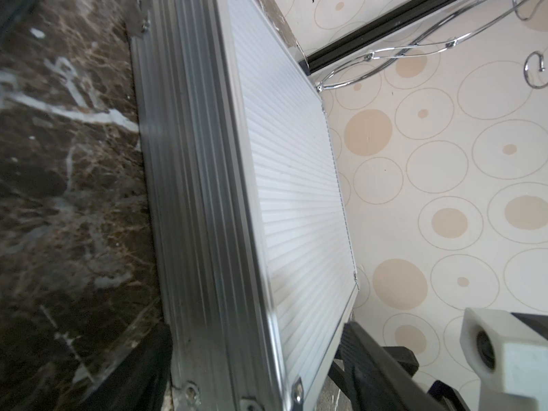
### Compare the depth of the surface at 194,338 and the surface at 13,223; which is closer to the camera?
The surface at 13,223

### How far away does the surface at 248,160 sit from the point where this was shot?
About 3.7 inches

### Distance of the surface at 505,164 from the lens?
About 18.6 inches

